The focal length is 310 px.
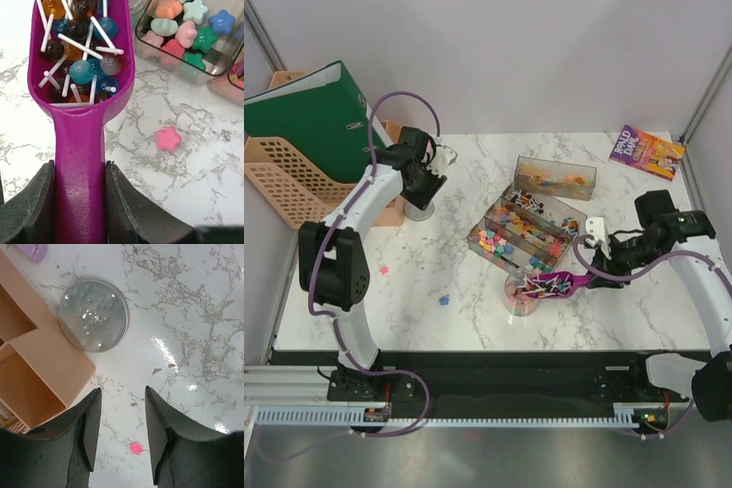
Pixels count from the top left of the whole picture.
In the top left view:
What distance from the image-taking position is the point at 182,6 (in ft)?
0.979

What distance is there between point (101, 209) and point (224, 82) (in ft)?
0.589

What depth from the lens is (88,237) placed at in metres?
0.119

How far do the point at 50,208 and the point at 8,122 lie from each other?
22.6 centimetres

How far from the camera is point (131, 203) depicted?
0.096 m

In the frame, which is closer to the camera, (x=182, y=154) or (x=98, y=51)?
(x=98, y=51)

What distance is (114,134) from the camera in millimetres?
312

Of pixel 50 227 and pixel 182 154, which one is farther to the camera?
pixel 182 154

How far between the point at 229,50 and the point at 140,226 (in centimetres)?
23.0

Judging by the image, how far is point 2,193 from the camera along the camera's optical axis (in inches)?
12.41

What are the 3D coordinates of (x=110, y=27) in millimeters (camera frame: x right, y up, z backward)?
(-7, 55, -184)

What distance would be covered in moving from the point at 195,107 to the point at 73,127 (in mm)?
198

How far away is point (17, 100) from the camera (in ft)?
1.017

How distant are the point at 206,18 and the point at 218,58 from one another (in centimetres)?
4.0

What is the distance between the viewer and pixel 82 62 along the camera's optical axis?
7.10 inches

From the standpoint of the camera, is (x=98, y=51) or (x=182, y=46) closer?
(x=98, y=51)

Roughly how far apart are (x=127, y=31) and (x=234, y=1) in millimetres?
181

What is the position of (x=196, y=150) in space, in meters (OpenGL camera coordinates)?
(0.072, -0.028, -0.315)

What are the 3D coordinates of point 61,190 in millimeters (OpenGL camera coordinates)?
(-25, -28, -126)

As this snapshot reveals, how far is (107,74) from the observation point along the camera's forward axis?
18.3 centimetres

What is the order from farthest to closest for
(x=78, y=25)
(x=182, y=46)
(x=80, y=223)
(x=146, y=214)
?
1. (x=182, y=46)
2. (x=78, y=25)
3. (x=80, y=223)
4. (x=146, y=214)

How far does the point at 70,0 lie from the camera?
18.5 cm

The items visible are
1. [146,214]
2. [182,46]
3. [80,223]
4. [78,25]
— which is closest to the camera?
[146,214]
